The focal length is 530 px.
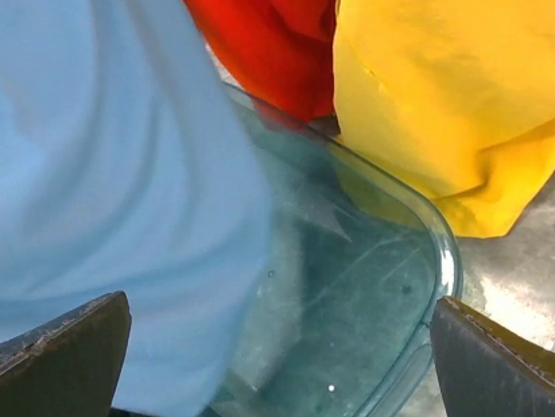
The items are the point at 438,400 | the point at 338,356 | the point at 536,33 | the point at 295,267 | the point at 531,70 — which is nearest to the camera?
the point at 536,33

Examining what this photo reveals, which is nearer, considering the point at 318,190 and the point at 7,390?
the point at 7,390

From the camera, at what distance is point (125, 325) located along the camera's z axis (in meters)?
0.15

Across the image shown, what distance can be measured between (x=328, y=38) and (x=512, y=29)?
0.651ft

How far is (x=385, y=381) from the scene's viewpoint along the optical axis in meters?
0.35

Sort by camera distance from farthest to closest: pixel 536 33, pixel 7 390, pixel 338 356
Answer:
pixel 338 356, pixel 536 33, pixel 7 390

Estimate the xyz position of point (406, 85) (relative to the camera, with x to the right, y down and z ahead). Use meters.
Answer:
(0.070, -0.067, 0.291)

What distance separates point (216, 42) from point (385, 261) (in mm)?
232

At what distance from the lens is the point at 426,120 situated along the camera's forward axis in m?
0.32

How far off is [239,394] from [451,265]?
24.3 cm

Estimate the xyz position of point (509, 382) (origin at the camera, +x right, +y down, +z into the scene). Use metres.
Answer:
(0.041, 0.031, 0.090)

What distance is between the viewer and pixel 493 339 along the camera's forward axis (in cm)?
10.4

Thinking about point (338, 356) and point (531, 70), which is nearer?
point (531, 70)

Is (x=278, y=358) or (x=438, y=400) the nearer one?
(x=438, y=400)

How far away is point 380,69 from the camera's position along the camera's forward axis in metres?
0.28

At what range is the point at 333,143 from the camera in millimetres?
440

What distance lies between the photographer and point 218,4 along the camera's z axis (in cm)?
36.8

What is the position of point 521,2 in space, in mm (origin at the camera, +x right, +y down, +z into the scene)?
(114, -96, 248)

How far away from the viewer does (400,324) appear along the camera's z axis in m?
0.44

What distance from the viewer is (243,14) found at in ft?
1.26

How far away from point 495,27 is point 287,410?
349mm

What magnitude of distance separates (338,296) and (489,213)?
0.15m

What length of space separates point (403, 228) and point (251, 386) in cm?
20.2
